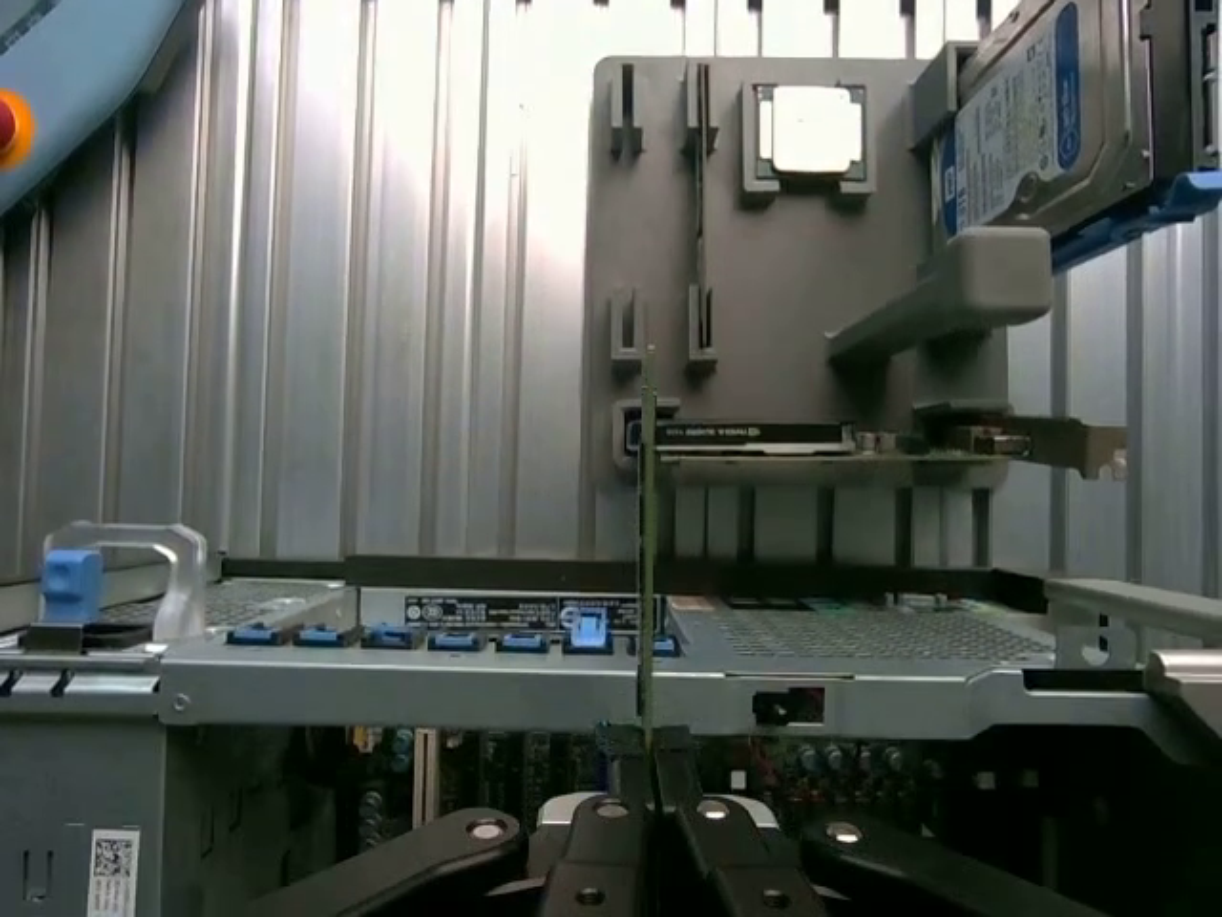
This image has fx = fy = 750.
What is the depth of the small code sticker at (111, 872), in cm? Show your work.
Physical size ≈ 1.2 cm
Endpoints: (91, 871), (136, 874)
Size in the image = √((136 − 91)² + (874 − 871)²) = 45 px
Distance from the camera = focal length × physical size / size in the image = 750 × 1.2 / 45 = 20.0 cm
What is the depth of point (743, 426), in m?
0.298
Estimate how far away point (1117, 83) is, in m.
0.241
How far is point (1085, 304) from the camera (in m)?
0.385
